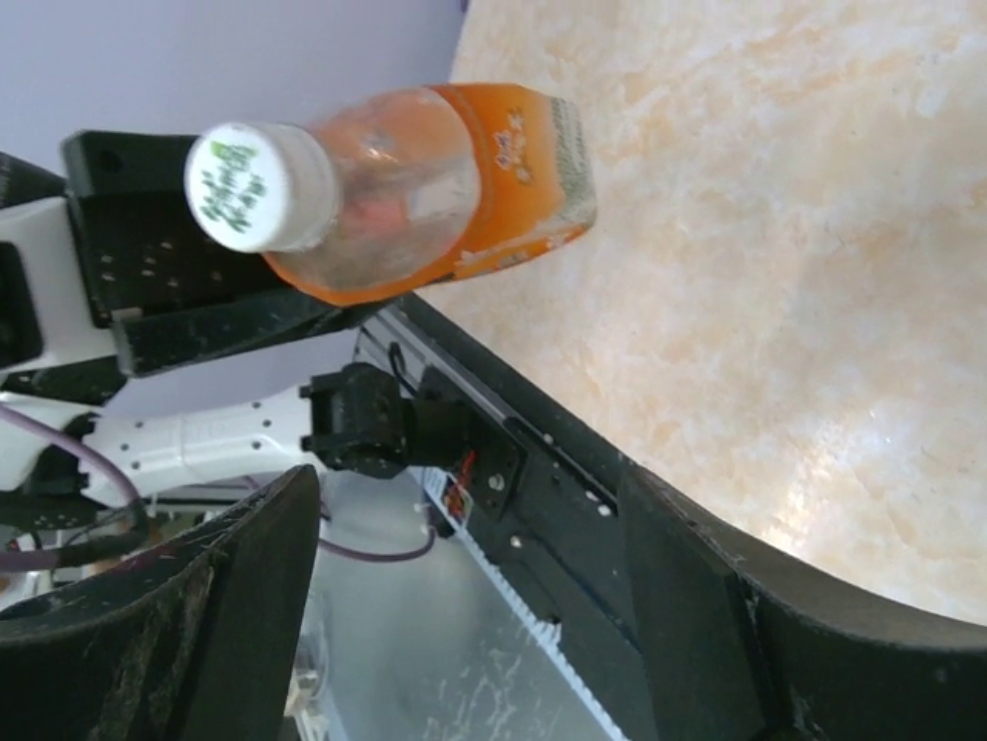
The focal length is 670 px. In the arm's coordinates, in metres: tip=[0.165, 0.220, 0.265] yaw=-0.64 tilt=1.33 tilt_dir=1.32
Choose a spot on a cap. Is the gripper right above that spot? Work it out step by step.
Cap: at (262, 184)
Going straight down, the gripper lands at: (972, 503)
Error right in the image ≈ -0.015 m
Error up in the image ≈ 0.061 m
Image right, in the arm's axes = (cos(yaw), sin(yaw)) = (cos(-0.64), sin(-0.64)) = (0.802, -0.597)
Image up, in the arm's axes = (-sin(yaw), cos(yaw)) = (0.597, 0.802)
Move = error right * image right + error up * image up = -0.015 * (0.802, -0.597) + 0.061 * (0.597, 0.802) = (0.024, 0.058) m
New position = tip + move = (0.165, 0.220) + (0.024, 0.058) = (0.189, 0.278) m
Distance to move = sqrt(0.024^2 + 0.058^2) = 0.063 m
Lined up (within 0.02 m)? 0.063 >= 0.02, so no
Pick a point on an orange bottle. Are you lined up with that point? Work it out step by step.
Orange bottle: at (403, 196)
Going straight down, the gripper lands at: (972, 503)
Error right in the image ≈ -0.023 m
Error up in the image ≈ 0.074 m
Image right, in the arm's axes = (cos(yaw), sin(yaw)) = (cos(-0.64), sin(-0.64)) = (0.802, -0.597)
Image up, in the arm's axes = (-sin(yaw), cos(yaw)) = (0.597, 0.802)
Move = error right * image right + error up * image up = -0.023 * (0.802, -0.597) + 0.074 * (0.597, 0.802) = (0.026, 0.073) m
New position = tip + move = (0.165, 0.220) + (0.026, 0.073) = (0.191, 0.293) m
Distance to move = sqrt(0.026^2 + 0.073^2) = 0.077 m
Lined up (within 0.02 m)? 0.077 >= 0.02, so no
